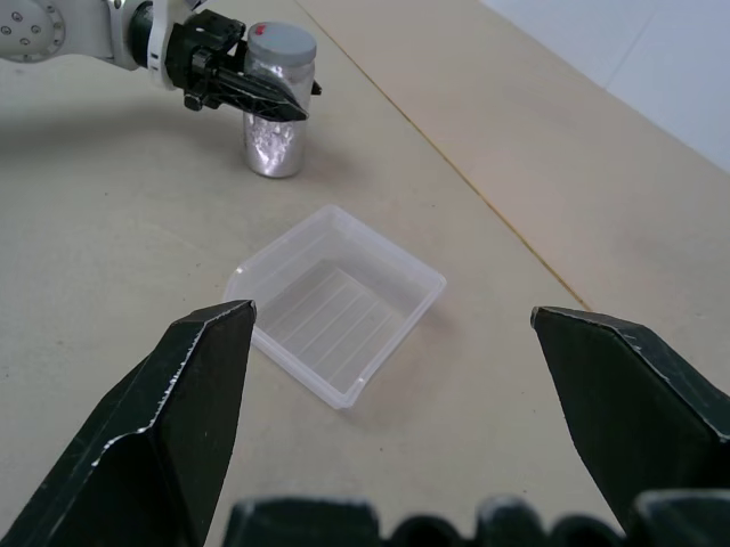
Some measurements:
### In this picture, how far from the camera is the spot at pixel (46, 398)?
That's 23.9 cm.

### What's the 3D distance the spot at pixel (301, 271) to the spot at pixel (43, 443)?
I get 18.0 cm.

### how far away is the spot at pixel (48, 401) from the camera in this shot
Somewhere near 23.8 cm.

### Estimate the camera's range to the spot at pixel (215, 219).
35.1 cm from the camera.

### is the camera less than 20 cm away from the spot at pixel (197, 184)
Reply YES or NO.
NO

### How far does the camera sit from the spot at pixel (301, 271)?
Depth: 33.0 cm.

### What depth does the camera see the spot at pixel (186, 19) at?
It's 32.2 cm away.

